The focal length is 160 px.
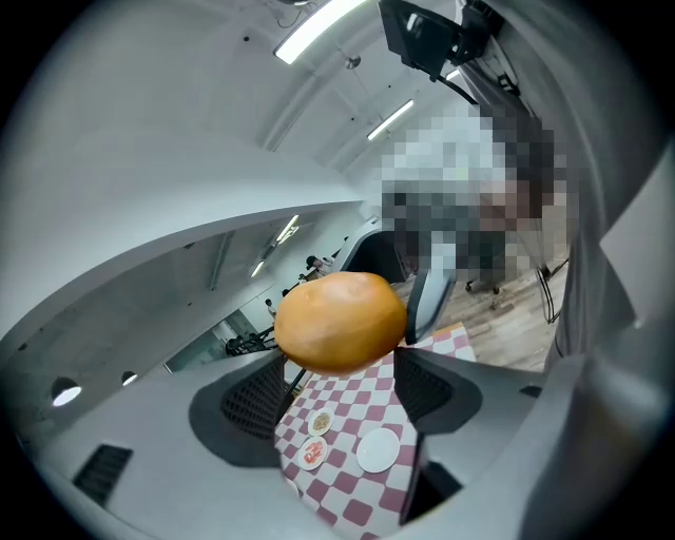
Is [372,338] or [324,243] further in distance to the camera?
[324,243]

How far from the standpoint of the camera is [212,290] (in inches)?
206.38

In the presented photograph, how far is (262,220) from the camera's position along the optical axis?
1.657m

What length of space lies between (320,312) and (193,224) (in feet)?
4.759

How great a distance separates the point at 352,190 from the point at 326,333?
15.323 feet

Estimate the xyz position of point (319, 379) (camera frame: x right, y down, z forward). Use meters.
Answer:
(-0.119, 0.709, 0.917)

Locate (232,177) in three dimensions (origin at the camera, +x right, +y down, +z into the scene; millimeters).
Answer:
(-1152, -1026, 1416)

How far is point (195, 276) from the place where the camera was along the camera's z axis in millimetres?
3943

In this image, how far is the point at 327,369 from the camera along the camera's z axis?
6.4 cm

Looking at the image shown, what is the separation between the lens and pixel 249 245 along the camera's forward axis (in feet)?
15.770

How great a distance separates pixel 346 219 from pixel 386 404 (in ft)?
16.757

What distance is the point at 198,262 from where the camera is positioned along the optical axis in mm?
3548

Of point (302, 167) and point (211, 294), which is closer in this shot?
point (302, 167)

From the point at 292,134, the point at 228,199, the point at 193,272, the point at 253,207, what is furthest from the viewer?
the point at 193,272

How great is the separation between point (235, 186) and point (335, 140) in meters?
2.881

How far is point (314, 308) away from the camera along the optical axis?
6.6 cm

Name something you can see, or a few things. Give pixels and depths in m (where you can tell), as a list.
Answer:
- food [340, 321]: 0.063 m
- empty white plate [378, 450]

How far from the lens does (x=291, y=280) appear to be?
665.7 cm
